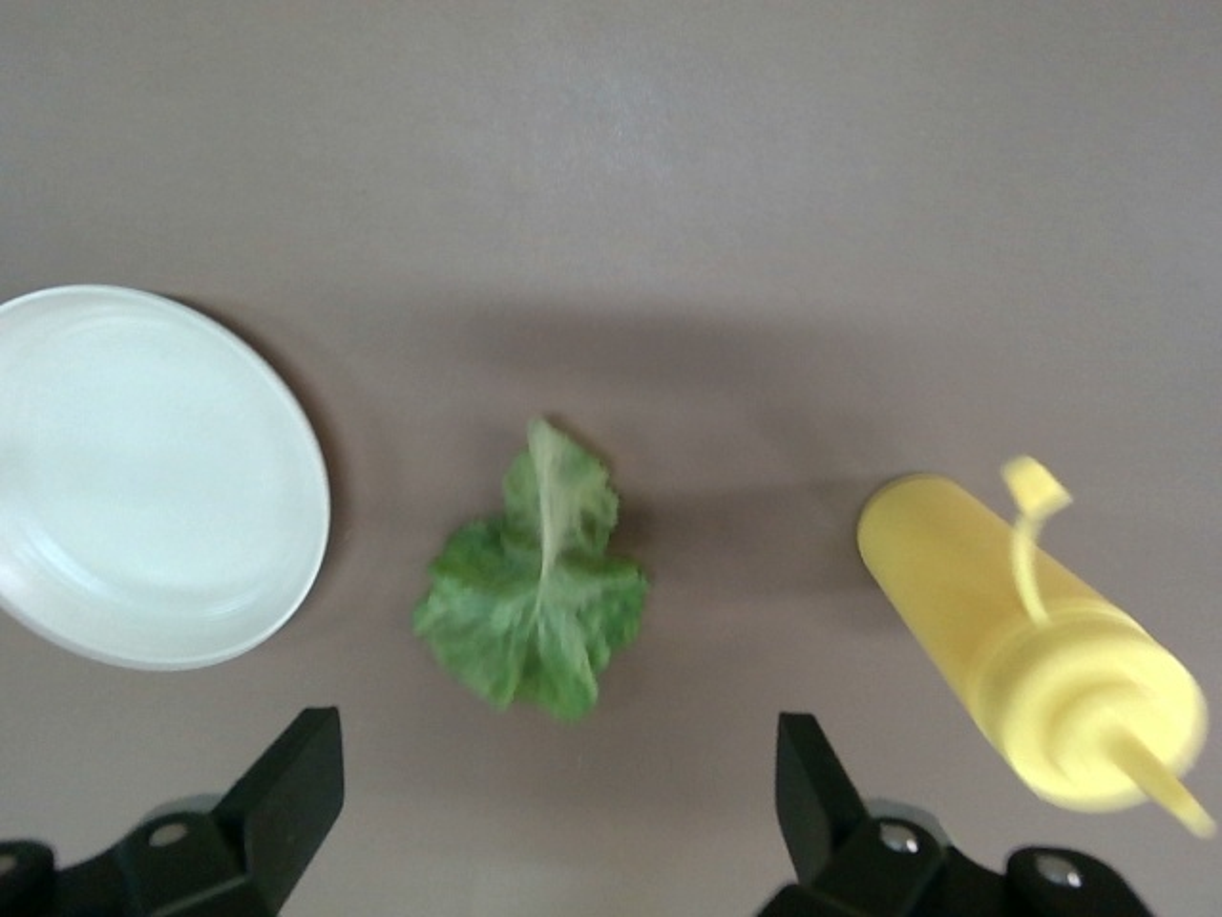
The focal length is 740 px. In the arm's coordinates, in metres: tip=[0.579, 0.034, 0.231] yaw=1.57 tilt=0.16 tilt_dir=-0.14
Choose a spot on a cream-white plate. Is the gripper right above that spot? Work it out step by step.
Cream-white plate: pixel (167, 497)
Where the gripper would land: (598, 467)
Gap right in the picture ≈ -0.228 m
Gap up in the picture ≈ -0.019 m
Picture right, in the arm's axes = (cos(yaw), sin(yaw)) = (cos(1.57), sin(1.57)) = (0.001, 1.000)
Picture up, in the arm's axes = (-sin(yaw), cos(yaw)) = (-1.000, 0.001)
Move = gap right × picture right + gap up × picture up = -0.228 × (0.001, 1.000) + (-0.019) × (-1.000, 0.001) = (0.019, -0.228) m
Goal = tip + move = (0.579, 0.034) + (0.019, -0.228) = (0.598, -0.194) m
Distance to move = √(0.019² + (-0.228)²) = 0.229 m
Lined up (within 0.02 m)? 0.229 ≥ 0.02, so no
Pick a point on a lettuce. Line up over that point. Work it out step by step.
Lettuce: pixel (527, 610)
Where the gripper would land: (598, 467)
Gap right in the picture ≈ -0.038 m
Gap up in the picture ≈ -0.078 m
Picture right, in the arm's axes = (cos(yaw), sin(yaw)) = (cos(1.57), sin(1.57)) = (0.001, 1.000)
Picture up, in the arm's axes = (-sin(yaw), cos(yaw)) = (-1.000, 0.001)
Move = gap right × picture right + gap up × picture up = -0.038 × (0.001, 1.000) + (-0.078) × (-1.000, 0.001) = (0.078, -0.038) m
Goal = tip + move = (0.579, 0.034) + (0.078, -0.038) = (0.657, -0.004) m
Distance to move = √(0.078² + (-0.038)²) = 0.087 m
Lined up before the move (within 0.02 m)? 0.087 ≥ 0.02, so no
